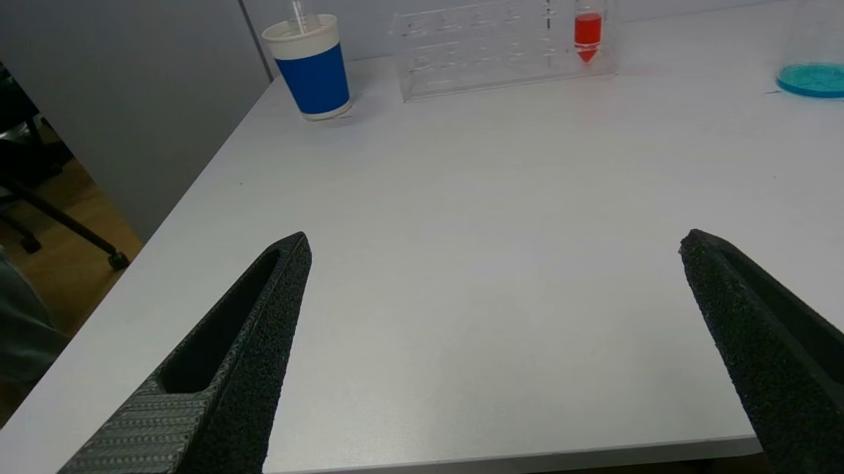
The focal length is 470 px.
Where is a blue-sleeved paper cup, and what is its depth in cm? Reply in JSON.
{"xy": [307, 53], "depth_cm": 48.1}
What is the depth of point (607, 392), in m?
0.234
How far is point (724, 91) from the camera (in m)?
0.454
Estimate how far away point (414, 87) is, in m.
0.541
